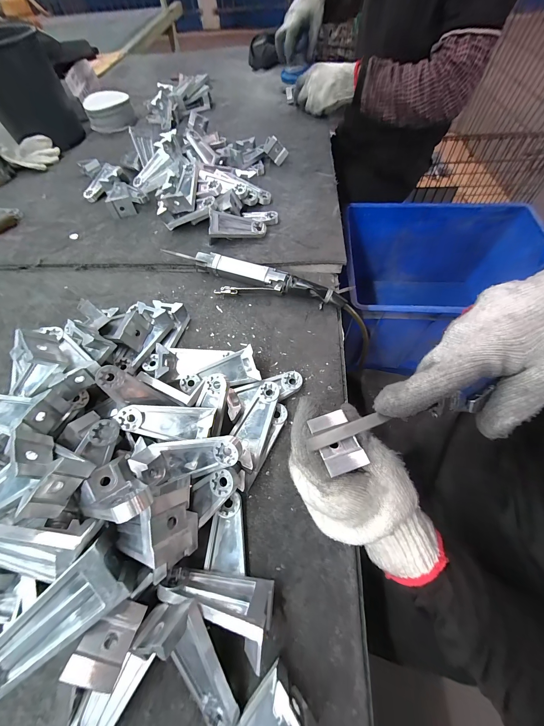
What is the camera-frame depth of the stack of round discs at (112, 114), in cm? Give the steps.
Edges: (84, 112), (134, 112)
Actual span parallel to the image plane ≈ 13.3 cm
Apparent span = 134 − 84 = 50 px
Focal length ≈ 260 px
Distance = focal length × actual span / apparent span = 260 × 13.3 / 50 = 69.2 cm
